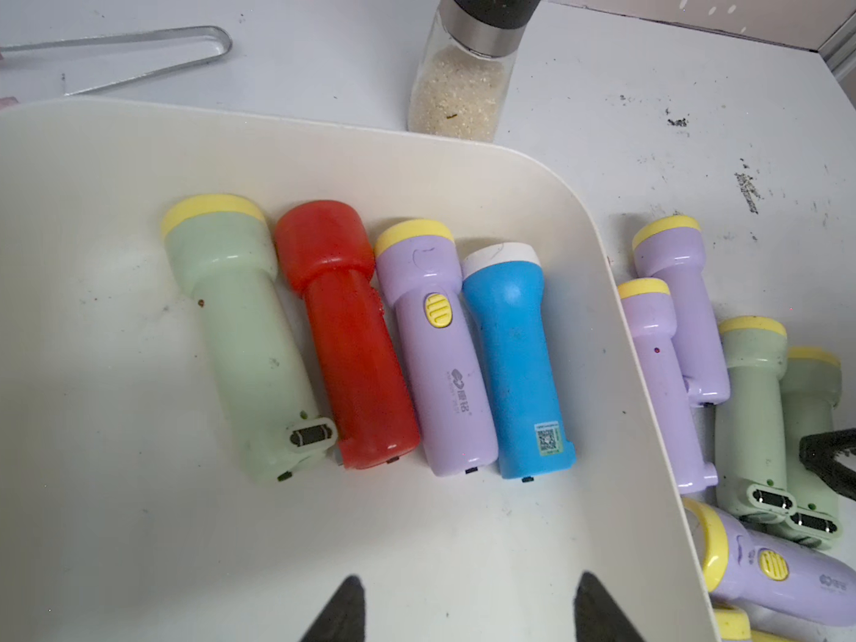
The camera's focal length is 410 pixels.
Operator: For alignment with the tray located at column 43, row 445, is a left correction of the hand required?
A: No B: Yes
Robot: B
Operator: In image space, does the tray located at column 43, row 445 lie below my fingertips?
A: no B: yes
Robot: A
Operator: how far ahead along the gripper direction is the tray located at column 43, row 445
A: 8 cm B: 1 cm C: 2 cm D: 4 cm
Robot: A
